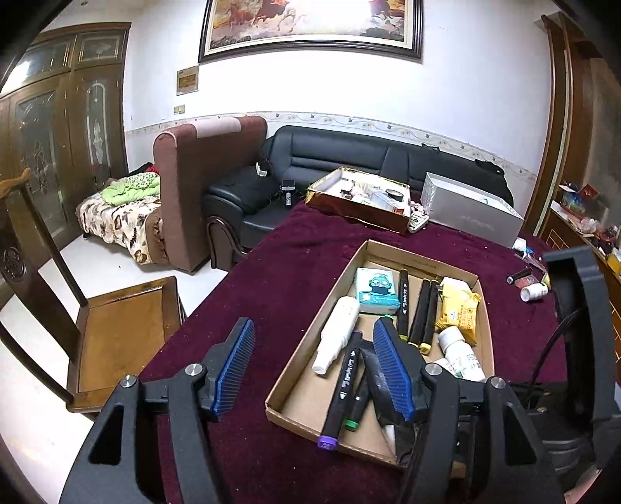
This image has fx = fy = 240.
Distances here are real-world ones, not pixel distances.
How far do you reckon the spot at pixel (163, 287) is from the spot at pixel (248, 176)? Answer in a sentence.

From the spot at pixel (163, 287) to the spot at pixel (248, 176) it is 1.01 meters.

Looking at this photo, is the spot at pixel (163, 287) farther from the camera than the spot at pixel (248, 176)? (Y/N)

N.

Depth reading at the spot at pixel (289, 144)? Answer in a sentence.

The camera sees the spot at pixel (289, 144) at a depth of 1.49 meters.

What's the range from the camera to the spot at pixel (151, 298)? Answer in a sentence.

From the viewpoint of this photo, the spot at pixel (151, 298) is 0.60 meters away.

Any idea how far the spot at pixel (289, 144) is from the spot at pixel (165, 272)? Answer in a sentence.

The actual distance between the spot at pixel (289, 144) and the spot at pixel (165, 272) is close to 1.22 meters.

From this vantage point, how far off is the spot at pixel (125, 273)? Answer in a sentence.

Along the camera's viewing axis, the spot at pixel (125, 273) is 1.34 meters out.

